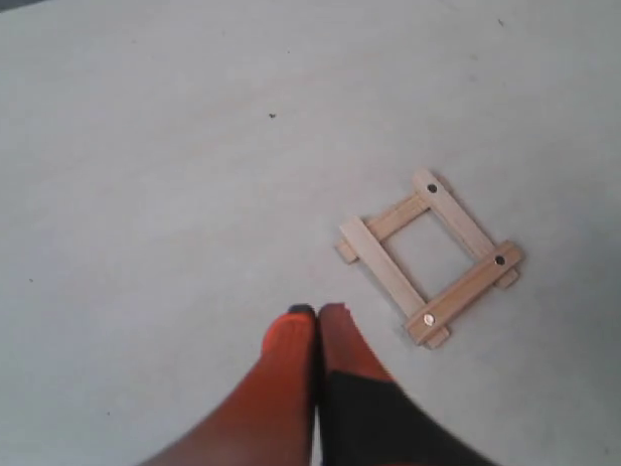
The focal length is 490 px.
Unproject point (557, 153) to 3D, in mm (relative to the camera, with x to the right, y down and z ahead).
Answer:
(221, -71, 443)

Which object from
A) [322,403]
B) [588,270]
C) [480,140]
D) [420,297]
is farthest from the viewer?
[480,140]

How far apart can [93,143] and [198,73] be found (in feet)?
0.355

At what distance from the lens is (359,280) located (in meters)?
0.379

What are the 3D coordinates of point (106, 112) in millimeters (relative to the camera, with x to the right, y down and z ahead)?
(-169, -100, 410)

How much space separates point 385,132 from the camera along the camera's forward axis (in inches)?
17.06

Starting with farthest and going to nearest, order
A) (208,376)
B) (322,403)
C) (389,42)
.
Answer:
1. (389,42)
2. (208,376)
3. (322,403)

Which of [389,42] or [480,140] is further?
[389,42]

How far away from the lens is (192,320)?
13.98 inches

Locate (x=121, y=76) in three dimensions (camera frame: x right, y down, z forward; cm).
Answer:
(-16.3, -13.4, 42.4)

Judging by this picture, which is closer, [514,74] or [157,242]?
[157,242]

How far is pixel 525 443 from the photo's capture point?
1.141 feet

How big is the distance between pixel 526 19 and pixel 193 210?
1.286 ft

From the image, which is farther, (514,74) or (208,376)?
(514,74)

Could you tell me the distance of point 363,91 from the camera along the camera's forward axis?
448mm

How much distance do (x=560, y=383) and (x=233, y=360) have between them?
0.770ft

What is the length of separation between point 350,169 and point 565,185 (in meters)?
0.188

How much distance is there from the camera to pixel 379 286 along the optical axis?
380 mm

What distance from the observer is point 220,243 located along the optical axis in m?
0.378

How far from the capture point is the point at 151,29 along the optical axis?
446 mm

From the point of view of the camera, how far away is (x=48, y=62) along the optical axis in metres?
0.421

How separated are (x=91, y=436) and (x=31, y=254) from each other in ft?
0.441
